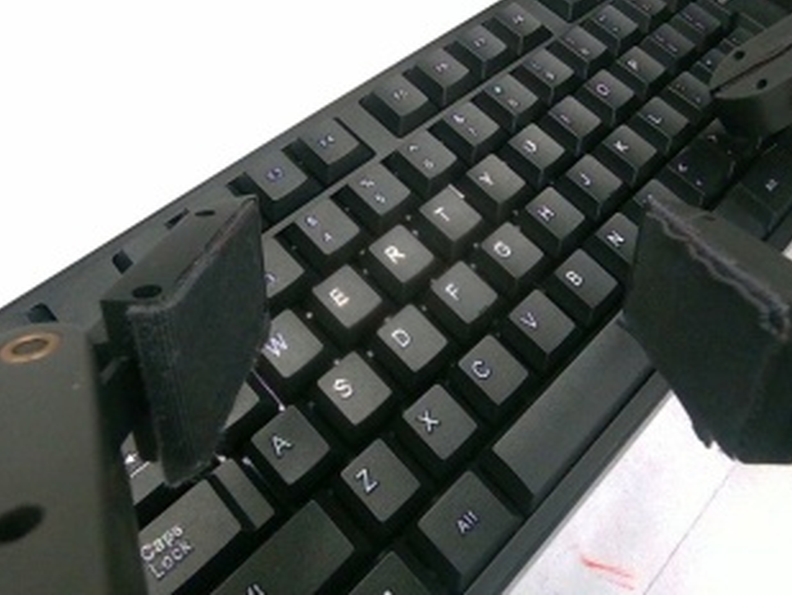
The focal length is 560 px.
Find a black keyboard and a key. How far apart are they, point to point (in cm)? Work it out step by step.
Black keyboard: pixel (452, 388), depth ≈ 13.7 cm
Key: pixel (467, 524), depth ≈ 12.1 cm
Gap in the image plane ≈ 2.7 cm
Depth gap = 13.7 − 12.1 = 1.6 cm
Distance = √(gap in the image plane² + depth gap²) = √(2.7² + 1.6²) = 3.1 cm
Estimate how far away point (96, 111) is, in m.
0.185
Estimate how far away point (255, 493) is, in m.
0.120
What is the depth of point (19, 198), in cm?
16.7
